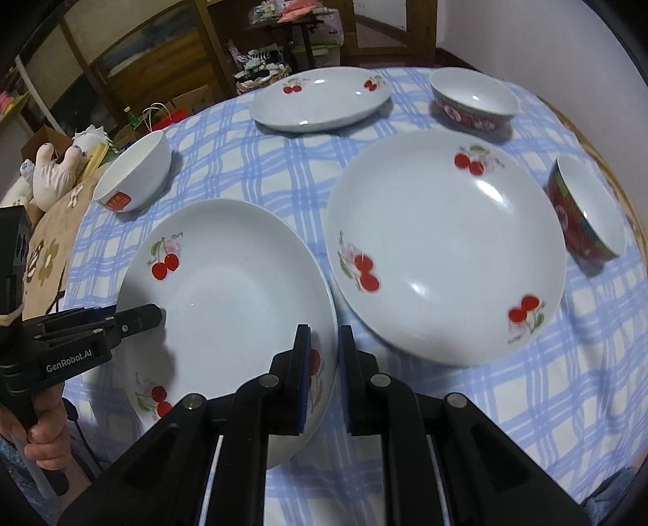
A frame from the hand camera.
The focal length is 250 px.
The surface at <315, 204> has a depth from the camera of 20.5 cm.
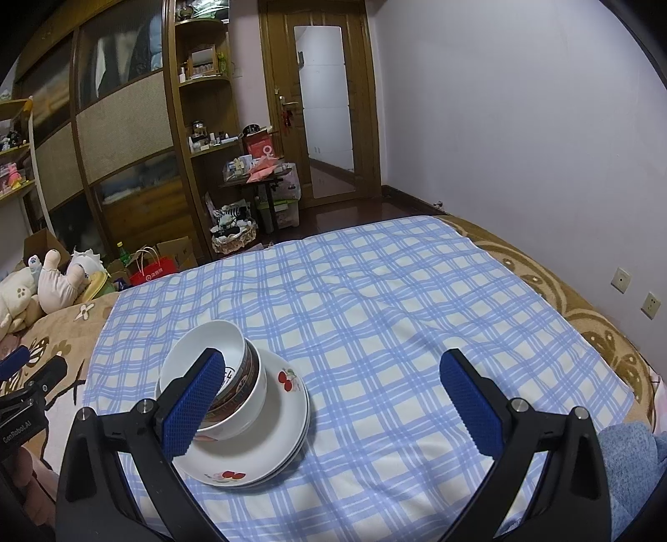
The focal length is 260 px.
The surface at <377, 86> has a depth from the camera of 177.9 cm.
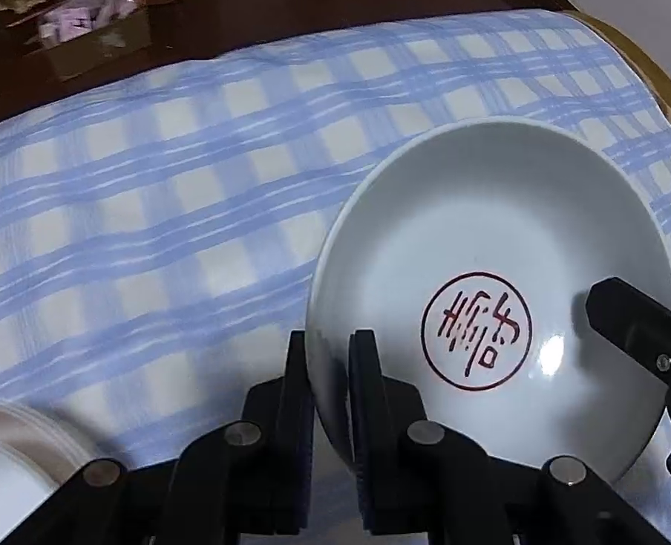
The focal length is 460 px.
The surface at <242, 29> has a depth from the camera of 95.0 cm.
